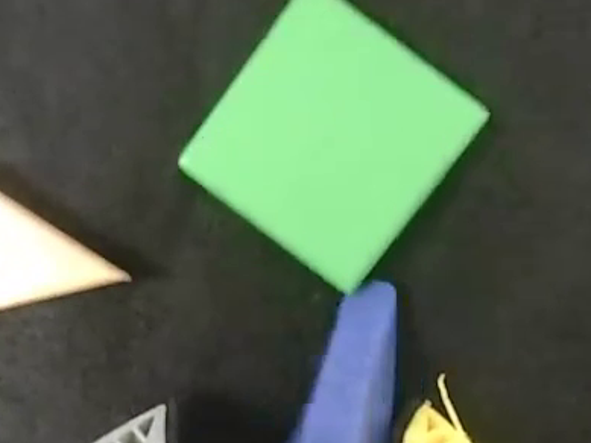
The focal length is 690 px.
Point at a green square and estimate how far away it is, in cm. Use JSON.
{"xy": [336, 129], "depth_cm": 10.6}
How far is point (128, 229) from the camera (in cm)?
11.6
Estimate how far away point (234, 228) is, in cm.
11.5
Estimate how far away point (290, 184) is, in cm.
10.7
